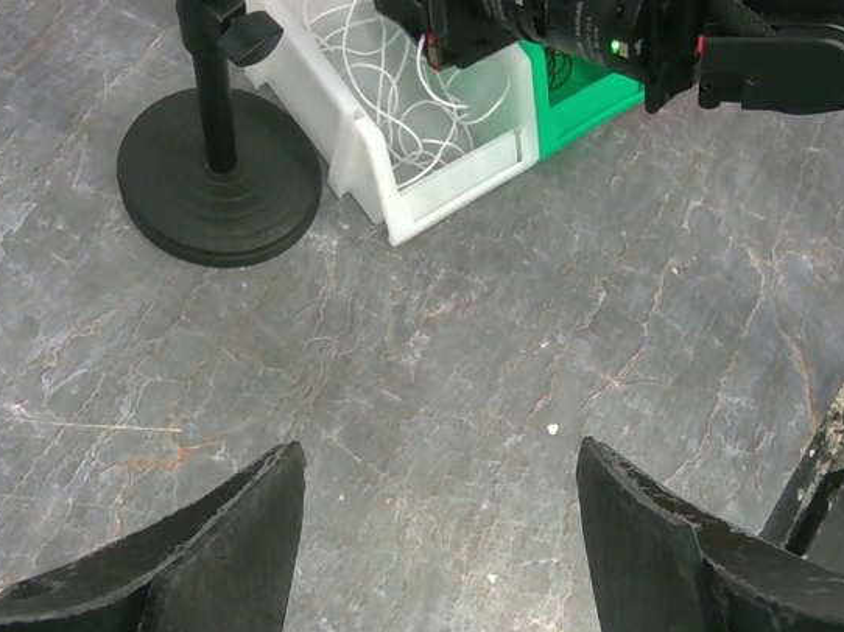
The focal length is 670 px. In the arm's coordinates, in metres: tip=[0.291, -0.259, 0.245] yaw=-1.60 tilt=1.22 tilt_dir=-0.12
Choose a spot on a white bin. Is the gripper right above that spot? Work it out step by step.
White bin: at (408, 198)
Where the gripper would land: (341, 548)
Offset right in the picture ≈ 0.023 m
Offset up in the picture ≈ 0.193 m
Picture right, in the arm's axes = (cos(yaw), sin(yaw)) = (cos(-1.60), sin(-1.60)) = (-0.029, -1.000)
Picture up, in the arm's axes = (-sin(yaw), cos(yaw)) = (1.000, -0.029)
Move = offset right * picture right + offset up * picture up = 0.023 * (-0.029, -1.000) + 0.193 * (1.000, -0.029) = (0.192, -0.029) m
Goal = tip + move = (0.291, -0.259) + (0.192, -0.029) = (0.483, -0.288) m
Length of the move = sqrt(0.192^2 + (-0.029)^2) = 0.194 m
Lined up (within 0.02 m)? 0.194 >= 0.02, so no
